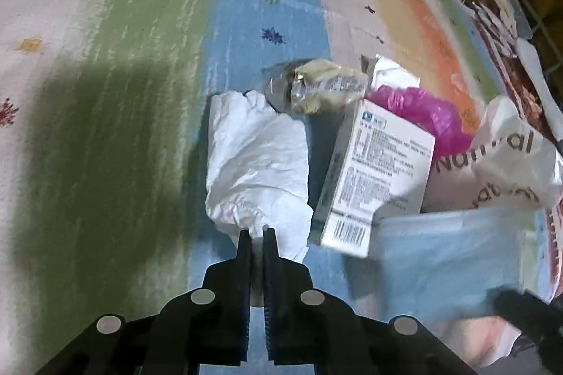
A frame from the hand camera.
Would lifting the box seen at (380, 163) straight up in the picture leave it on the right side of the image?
yes

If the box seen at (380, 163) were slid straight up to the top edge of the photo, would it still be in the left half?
no

